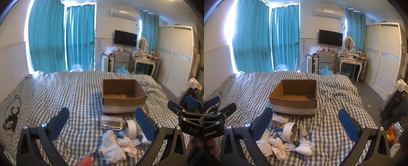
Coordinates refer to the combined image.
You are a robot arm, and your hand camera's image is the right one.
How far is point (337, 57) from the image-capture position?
207.9cm

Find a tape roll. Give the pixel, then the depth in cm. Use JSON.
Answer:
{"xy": [289, 132], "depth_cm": 23.8}

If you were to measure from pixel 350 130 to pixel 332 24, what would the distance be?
2.553 meters

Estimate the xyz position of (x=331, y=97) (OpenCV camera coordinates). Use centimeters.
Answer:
(16.5, 7.7, 48.7)

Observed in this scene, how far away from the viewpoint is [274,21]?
1.677 m

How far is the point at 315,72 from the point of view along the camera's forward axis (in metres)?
2.057

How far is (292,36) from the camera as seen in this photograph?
2.011 meters

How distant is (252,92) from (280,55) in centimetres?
207.3

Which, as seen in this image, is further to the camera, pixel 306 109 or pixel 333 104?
pixel 333 104

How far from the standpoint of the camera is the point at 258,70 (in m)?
1.635

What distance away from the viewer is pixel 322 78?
70.5cm

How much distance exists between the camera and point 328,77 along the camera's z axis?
0.708m

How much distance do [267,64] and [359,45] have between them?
9.584 ft

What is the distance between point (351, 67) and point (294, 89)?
7.731 feet

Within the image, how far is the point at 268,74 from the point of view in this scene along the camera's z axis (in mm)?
729

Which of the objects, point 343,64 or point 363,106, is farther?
point 343,64

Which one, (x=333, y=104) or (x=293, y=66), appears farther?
(x=293, y=66)

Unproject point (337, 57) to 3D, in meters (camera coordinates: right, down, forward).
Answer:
(0.922, -0.824, 2.096)

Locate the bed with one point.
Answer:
[338,114]
